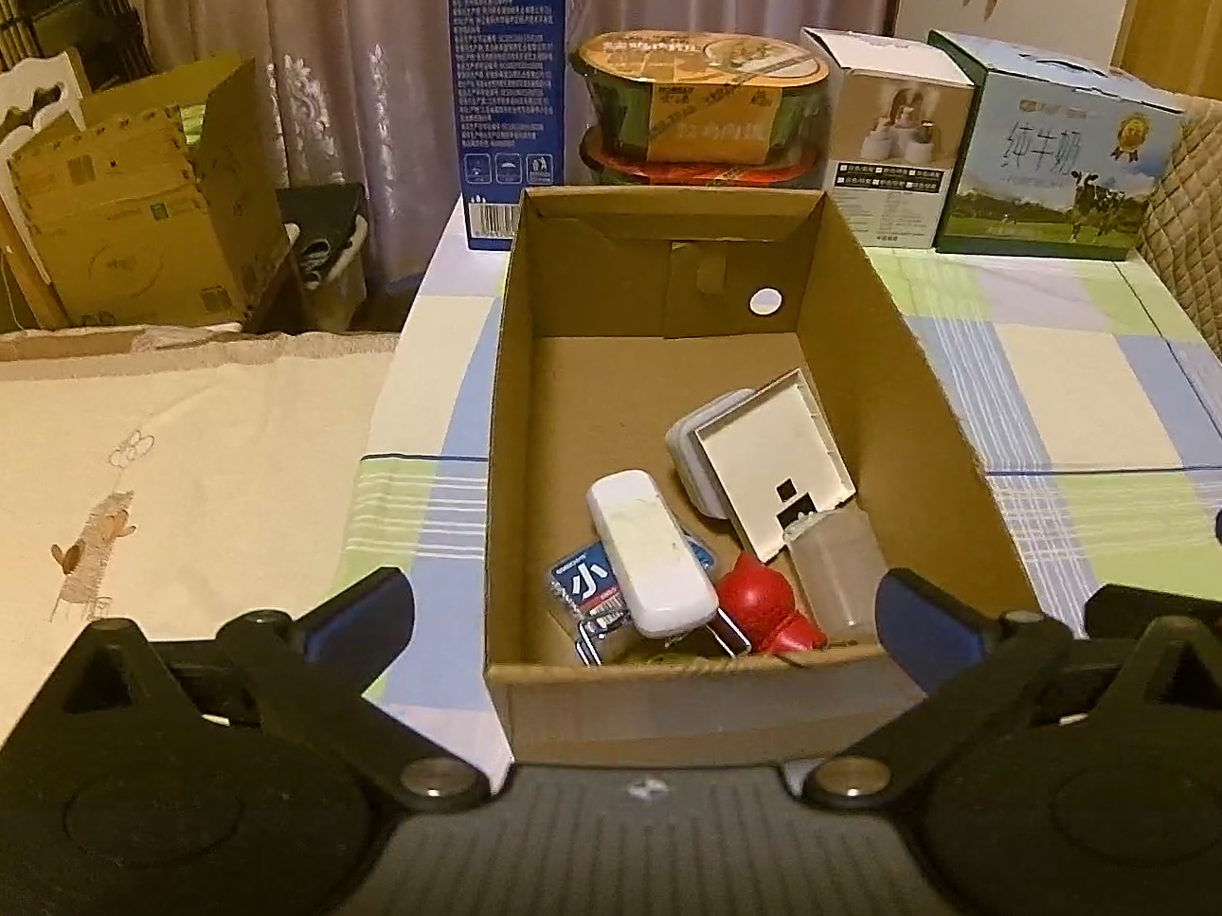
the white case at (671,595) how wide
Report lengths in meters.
0.038
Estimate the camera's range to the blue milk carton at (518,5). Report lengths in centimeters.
45.9
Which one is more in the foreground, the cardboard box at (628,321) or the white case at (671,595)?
white case
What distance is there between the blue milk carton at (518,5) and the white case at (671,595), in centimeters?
42.1
